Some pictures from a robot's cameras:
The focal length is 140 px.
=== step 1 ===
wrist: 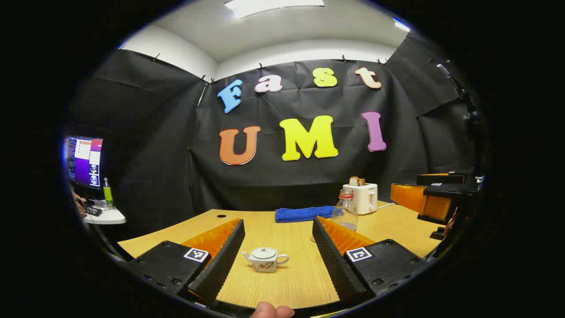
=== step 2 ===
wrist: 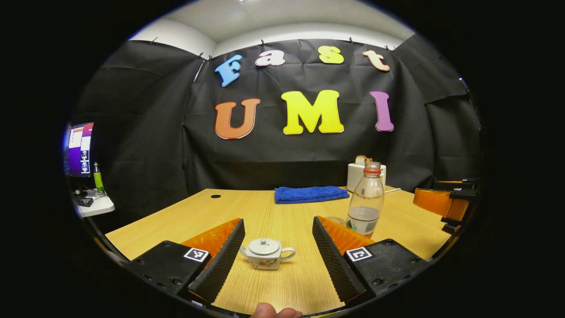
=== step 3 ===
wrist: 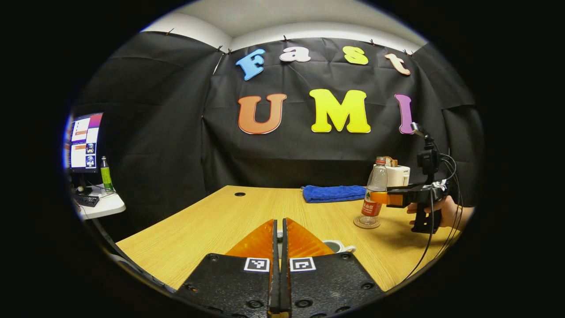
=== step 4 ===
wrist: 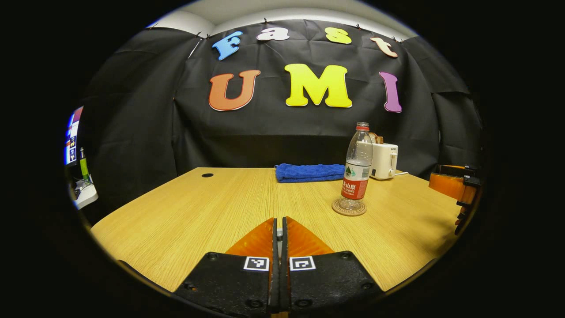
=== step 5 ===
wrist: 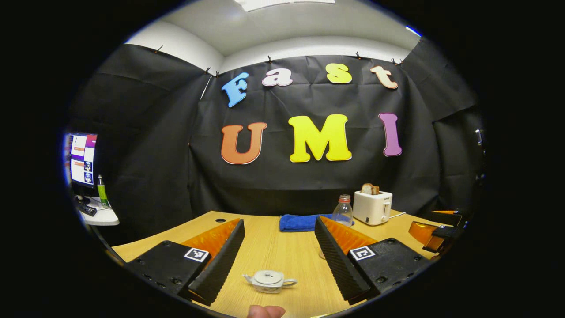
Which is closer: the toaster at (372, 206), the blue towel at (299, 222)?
The toaster.
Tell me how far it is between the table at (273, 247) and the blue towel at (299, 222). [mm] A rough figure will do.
About 200 mm.
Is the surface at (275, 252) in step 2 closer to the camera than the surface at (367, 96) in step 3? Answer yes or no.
Yes.
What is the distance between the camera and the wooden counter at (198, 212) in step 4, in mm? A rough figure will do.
About 262 mm.
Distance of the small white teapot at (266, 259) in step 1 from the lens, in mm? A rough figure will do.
About 211 mm.
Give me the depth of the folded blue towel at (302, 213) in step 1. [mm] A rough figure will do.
About 629 mm.
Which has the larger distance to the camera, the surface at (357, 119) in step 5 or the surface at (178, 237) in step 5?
The surface at (357, 119) in step 5.
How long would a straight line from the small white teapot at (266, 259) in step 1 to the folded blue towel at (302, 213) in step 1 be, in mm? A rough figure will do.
About 444 mm.
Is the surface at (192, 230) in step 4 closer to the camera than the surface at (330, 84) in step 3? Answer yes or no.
Yes.
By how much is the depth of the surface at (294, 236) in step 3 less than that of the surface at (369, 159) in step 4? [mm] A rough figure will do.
140 mm.
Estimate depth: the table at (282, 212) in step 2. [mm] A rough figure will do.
About 461 mm.
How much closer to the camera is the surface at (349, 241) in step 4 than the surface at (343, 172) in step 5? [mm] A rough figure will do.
502 mm.
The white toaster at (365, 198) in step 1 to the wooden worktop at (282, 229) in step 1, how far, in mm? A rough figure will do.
About 375 mm.
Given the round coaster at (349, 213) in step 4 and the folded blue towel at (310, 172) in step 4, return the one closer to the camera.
The round coaster.
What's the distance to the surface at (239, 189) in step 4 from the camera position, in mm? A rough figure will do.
About 417 mm.
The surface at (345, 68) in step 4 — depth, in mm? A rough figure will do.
About 539 mm.
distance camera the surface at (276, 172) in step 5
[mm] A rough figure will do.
About 756 mm.
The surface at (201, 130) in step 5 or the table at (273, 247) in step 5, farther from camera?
The surface at (201, 130) in step 5.
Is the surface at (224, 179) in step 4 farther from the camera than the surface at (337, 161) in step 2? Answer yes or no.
No.
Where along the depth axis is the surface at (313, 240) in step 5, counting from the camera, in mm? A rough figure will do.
About 425 mm.
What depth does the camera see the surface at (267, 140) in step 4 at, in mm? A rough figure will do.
About 665 mm.
